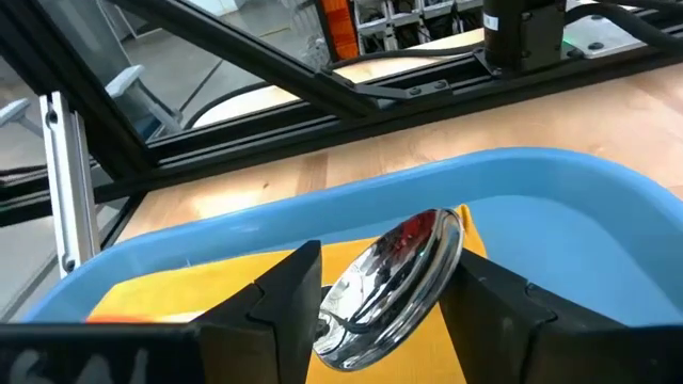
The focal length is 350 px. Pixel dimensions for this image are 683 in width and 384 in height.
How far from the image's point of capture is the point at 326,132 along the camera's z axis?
0.29 metres

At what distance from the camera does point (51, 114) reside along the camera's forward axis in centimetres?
26.9

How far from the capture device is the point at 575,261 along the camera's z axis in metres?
0.16

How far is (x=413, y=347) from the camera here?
0.467 ft

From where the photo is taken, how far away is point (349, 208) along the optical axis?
0.21 meters

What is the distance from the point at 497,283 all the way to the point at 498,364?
0.052ft

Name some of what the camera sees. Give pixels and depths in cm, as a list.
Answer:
- shiny metal spoon bowl [390,280]: 8.9 cm

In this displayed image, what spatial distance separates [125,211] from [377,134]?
24.1cm

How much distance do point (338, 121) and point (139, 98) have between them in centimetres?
159.4

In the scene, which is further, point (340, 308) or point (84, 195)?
point (84, 195)

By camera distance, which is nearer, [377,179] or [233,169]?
[377,179]

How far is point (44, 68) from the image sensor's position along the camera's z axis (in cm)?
25.4

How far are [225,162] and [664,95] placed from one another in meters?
0.34

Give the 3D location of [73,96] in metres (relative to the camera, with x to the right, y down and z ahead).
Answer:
(-0.214, -0.077, 0.270)

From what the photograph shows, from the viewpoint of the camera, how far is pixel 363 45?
1.83m

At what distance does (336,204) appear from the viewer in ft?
0.70

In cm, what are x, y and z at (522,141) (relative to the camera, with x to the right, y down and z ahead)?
(12.5, -3.7, 23.8)

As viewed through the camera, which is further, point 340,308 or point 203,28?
point 203,28
